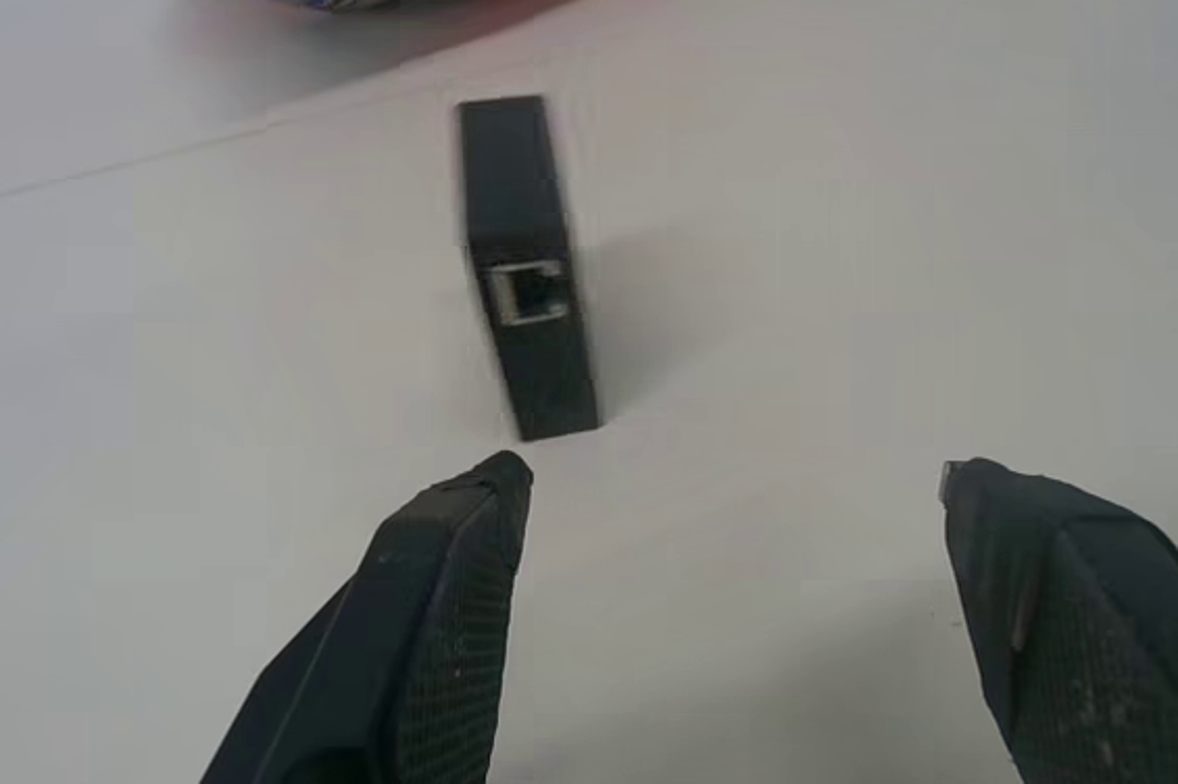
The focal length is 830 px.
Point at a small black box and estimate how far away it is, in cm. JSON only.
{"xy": [522, 255], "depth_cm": 14.6}
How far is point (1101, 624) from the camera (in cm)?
6.6
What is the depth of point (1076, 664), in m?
0.07
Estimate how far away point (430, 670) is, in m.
0.07
